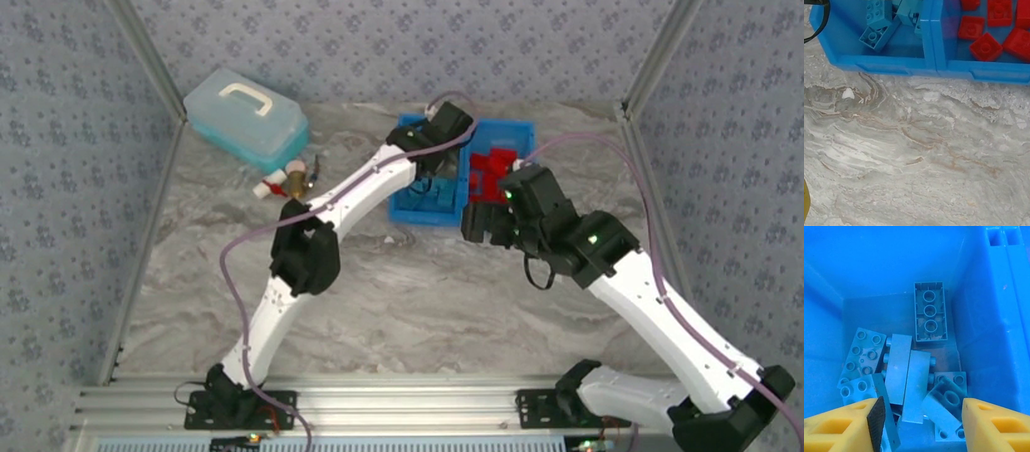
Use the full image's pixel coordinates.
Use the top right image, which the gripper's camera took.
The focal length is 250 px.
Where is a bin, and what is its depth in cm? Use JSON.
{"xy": [990, 73], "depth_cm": 29.6}
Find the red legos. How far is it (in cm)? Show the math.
Location: (999, 1)
Opposite edges: (987, 3), (1011, 3)
Size in pixels = 1011 - 987 = 24 px
Actual size ≈ 3.3 cm
Distance = focal length × actual size / size in pixels = 250 × 3.3 / 24 = 34.4 cm
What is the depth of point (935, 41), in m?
0.276
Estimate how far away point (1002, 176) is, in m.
0.309
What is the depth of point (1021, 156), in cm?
30.9
